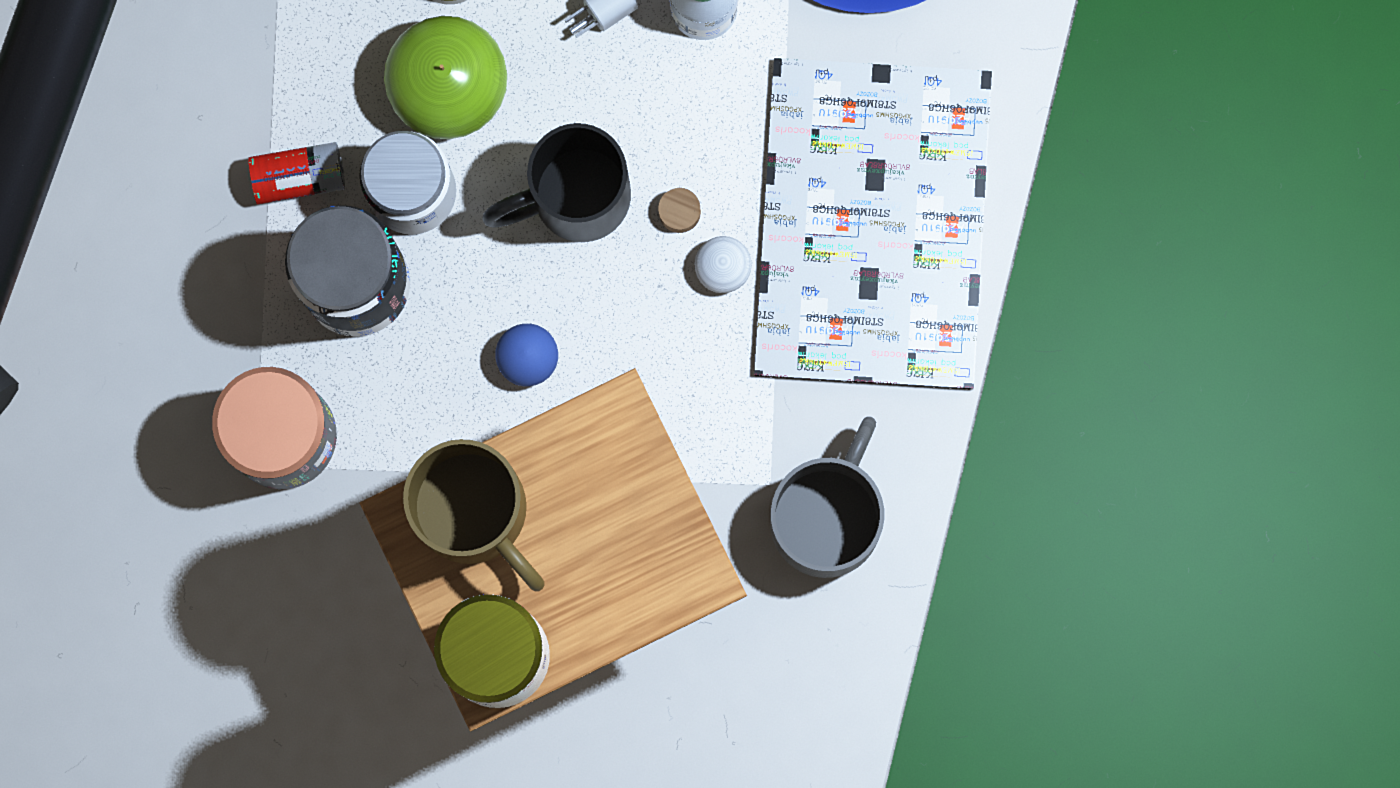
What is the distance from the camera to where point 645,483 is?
3137 mm

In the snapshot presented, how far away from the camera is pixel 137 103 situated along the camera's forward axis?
3.39 meters

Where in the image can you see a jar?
[408, 182]

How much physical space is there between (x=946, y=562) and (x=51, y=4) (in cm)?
146.4

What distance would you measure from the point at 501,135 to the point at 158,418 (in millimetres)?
303

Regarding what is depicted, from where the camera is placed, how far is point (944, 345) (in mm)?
3355

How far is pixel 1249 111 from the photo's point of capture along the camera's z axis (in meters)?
4.17

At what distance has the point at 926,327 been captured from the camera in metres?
3.36

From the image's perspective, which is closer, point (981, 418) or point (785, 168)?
point (785, 168)

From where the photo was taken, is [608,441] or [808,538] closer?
[608,441]

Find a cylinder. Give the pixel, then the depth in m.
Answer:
[679,210], 3.355 m

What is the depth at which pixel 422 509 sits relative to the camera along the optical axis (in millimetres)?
3133

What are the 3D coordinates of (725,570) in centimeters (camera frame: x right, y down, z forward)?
(1.6, 11.2, 313.2)

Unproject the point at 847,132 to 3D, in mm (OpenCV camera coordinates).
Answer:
(101, -178, 3369)

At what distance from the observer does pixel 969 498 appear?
414.3 centimetres

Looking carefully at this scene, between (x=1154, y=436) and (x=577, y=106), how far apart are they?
0.92 metres

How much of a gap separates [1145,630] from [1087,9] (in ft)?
1.73

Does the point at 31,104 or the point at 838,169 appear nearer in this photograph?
the point at 31,104

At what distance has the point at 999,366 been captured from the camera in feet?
13.63
